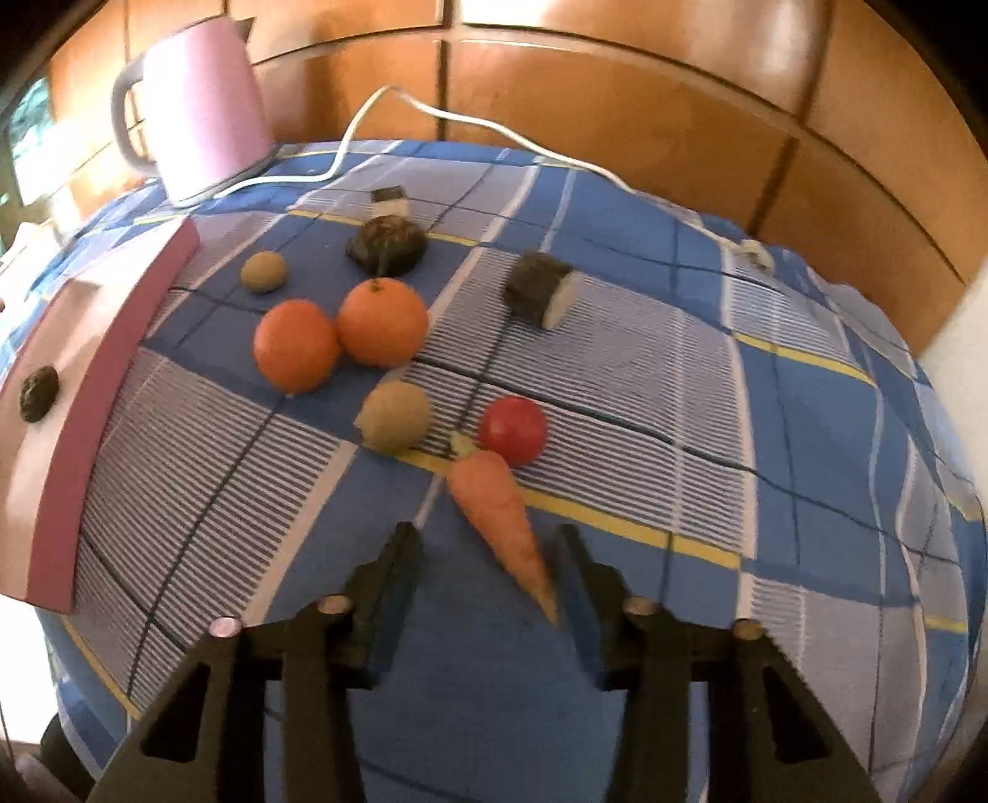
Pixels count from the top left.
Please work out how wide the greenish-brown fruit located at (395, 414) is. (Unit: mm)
Around 26 millimeters across.
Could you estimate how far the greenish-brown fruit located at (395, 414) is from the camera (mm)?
The greenish-brown fruit located at (395, 414) sits about 131 millimeters away.
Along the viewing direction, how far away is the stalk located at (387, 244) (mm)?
190 millimeters, roughly.
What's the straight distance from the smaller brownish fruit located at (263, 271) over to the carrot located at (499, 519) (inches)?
Just about 7.4 inches.
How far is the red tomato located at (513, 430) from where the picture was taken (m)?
That's 0.131 meters.
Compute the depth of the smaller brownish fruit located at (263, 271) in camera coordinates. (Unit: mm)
About 178 millimeters from the camera.
